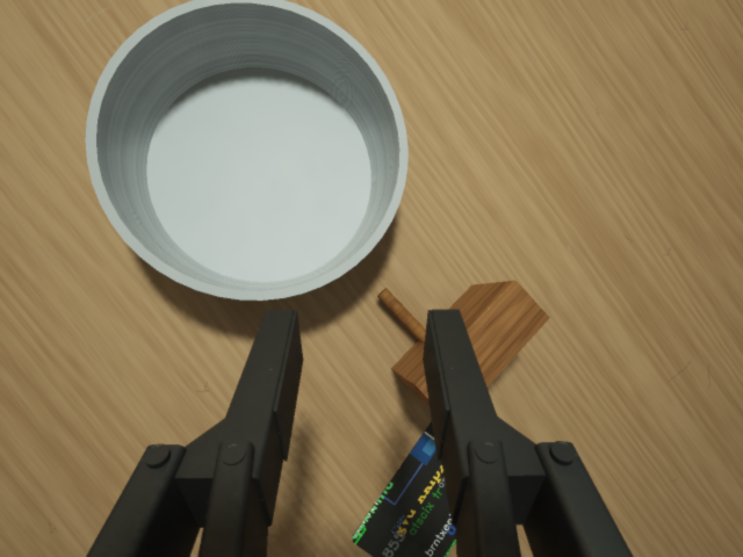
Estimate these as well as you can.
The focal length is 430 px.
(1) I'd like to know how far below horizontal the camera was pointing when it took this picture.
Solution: 79 degrees
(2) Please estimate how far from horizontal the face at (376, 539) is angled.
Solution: 0 degrees
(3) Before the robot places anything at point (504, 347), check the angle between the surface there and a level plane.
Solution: 0 degrees
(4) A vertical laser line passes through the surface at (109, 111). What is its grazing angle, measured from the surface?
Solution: 2 degrees
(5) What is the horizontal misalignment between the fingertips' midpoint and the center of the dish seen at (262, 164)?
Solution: 9.2 centimetres
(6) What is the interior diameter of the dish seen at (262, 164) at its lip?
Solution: 13.7 centimetres
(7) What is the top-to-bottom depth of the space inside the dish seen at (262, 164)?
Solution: 4.5 centimetres
